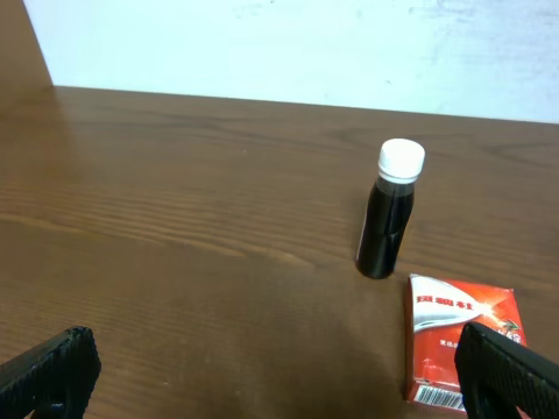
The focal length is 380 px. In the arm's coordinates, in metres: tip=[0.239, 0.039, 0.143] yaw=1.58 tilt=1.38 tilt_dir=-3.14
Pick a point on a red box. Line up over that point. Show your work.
Red box: pixel (445, 302)
Going straight down, the gripper lands: below the image
Error right in the image: about 0.124 m
Error up in the image: about 0.112 m
Image right, in the arm's axes = (cos(yaw), sin(yaw)) = (cos(1.58), sin(1.58)) = (-0.009, 1.000)
Image up, in the arm's axes = (-sin(yaw), cos(yaw)) = (-1.000, -0.009)
Move = error right * image right + error up * image up = 0.124 * (-0.009, 1.000) + 0.112 * (-1.000, -0.009) = (-0.113, 0.123) m
Target = tip + move = (0.239, 0.039) + (-0.113, 0.123) = (0.126, 0.162) m
Length of the move = sqrt((-0.113)^2 + 0.123^2) = 0.167 m
Already lined up (within 0.02 m)? 0.167 >= 0.02, so no
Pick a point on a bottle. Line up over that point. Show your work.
Bottle: pixel (401, 153)
Going straight down, the gripper lands: below the image
Error right in the image: about 0.091 m
Error up in the image: about 0.168 m
Image right, in the arm's axes = (cos(yaw), sin(yaw)) = (cos(1.58), sin(1.58)) = (-0.009, 1.000)
Image up, in the arm's axes = (-sin(yaw), cos(yaw)) = (-1.000, -0.009)
Move = error right * image right + error up * image up = 0.091 * (-0.009, 1.000) + 0.168 * (-1.000, -0.009) = (-0.169, 0.089) m
Target = tip + move = (0.239, 0.039) + (-0.169, 0.089) = (0.070, 0.128) m
Length of the move = sqrt((-0.169)^2 + 0.089^2) = 0.191 m
Already lined up (within 0.02 m)? 0.191 >= 0.02, so no
